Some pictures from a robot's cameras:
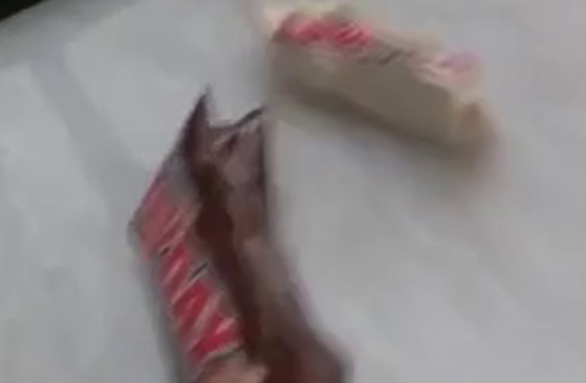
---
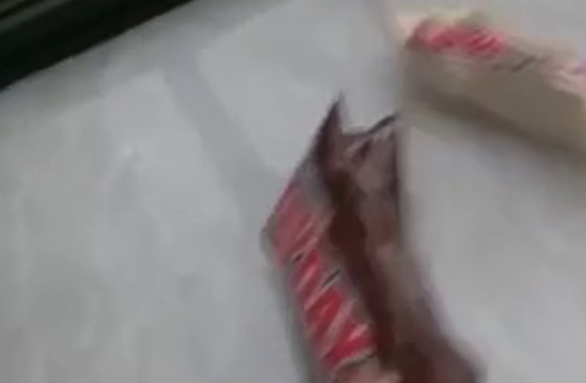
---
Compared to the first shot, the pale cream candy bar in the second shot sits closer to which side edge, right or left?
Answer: right
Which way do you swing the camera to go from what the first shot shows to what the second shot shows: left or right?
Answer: left
